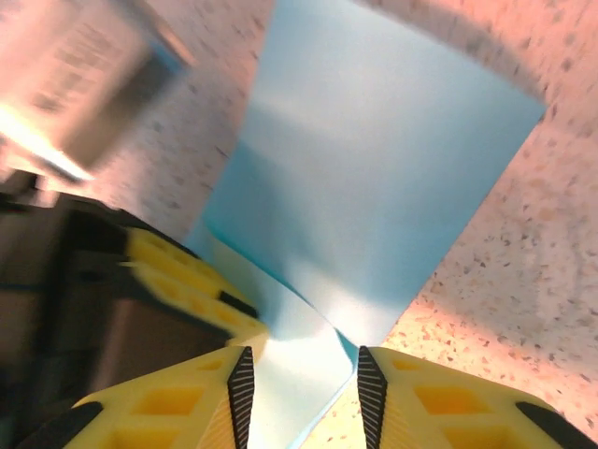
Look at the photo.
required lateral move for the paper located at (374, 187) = right
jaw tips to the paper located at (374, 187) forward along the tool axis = 6 cm
